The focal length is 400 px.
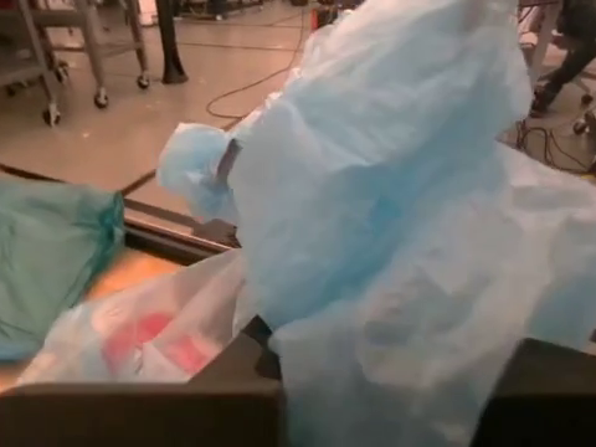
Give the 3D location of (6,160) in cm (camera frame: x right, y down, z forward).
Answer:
(-177.9, -38.4, 230.5)

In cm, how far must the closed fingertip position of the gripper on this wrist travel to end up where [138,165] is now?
239.4

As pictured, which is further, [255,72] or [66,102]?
[255,72]

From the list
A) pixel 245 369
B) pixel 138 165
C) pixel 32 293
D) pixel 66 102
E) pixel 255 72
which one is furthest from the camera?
pixel 255 72

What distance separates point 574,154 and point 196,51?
3862 millimetres

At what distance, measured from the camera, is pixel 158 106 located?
3.116 m

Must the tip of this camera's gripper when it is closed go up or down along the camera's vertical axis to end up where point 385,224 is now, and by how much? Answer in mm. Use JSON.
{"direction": "up", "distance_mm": 19}

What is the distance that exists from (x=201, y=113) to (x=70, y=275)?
9.346 ft

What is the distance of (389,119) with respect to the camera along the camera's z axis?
3.00 inches

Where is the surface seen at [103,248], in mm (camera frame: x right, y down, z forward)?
(-182, 24, 362)

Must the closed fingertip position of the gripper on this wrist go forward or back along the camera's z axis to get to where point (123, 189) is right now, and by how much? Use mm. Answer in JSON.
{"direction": "forward", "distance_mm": 1937}

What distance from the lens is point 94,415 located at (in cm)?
3.5

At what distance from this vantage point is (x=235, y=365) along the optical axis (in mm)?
63

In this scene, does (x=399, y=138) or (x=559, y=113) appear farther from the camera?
(x=559, y=113)

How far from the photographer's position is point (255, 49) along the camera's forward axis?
15.024 ft

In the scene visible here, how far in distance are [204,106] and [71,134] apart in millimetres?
1000

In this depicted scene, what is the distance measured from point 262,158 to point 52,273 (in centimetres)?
33.1

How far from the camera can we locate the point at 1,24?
274.0cm

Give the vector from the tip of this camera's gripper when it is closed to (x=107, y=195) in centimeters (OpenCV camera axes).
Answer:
(-18.8, -4.6, 26.9)

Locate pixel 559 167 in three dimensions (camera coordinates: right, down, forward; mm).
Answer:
(1292, -280, 2098)

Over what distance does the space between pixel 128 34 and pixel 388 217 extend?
162.82 inches

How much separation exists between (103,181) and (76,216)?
1940mm

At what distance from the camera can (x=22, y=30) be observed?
281.1 cm

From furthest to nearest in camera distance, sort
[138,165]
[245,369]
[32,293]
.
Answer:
[138,165], [32,293], [245,369]

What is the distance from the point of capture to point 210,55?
174.09 inches

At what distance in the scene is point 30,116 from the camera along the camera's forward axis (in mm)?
2931

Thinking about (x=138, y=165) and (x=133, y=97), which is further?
(x=133, y=97)
